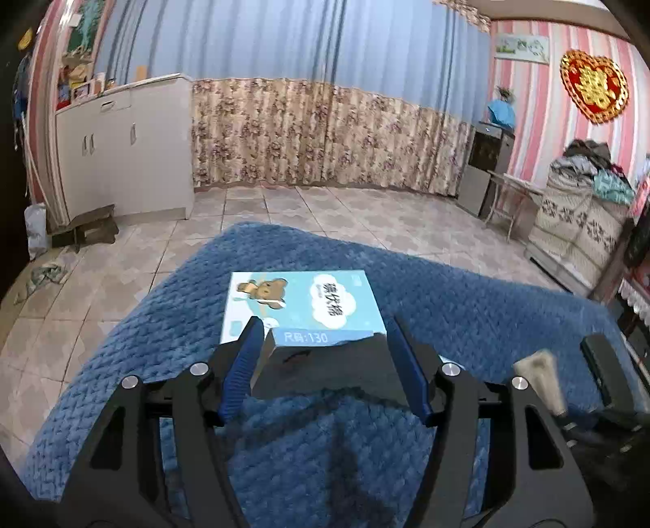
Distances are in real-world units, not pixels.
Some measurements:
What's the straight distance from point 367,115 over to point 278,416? I get 2394 mm.
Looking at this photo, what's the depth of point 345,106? 1929 mm.
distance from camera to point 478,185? It's about 2262 mm away.
